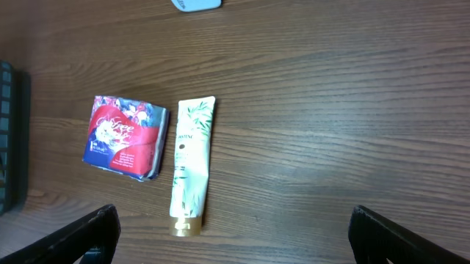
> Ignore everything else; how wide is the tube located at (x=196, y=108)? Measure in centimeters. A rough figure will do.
Around 5 cm across.
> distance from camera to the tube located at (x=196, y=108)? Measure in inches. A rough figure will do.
The camera is 15 in from the tube located at (x=196, y=108).
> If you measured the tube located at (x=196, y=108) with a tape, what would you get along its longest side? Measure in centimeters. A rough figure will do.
Roughly 21 cm at its longest.
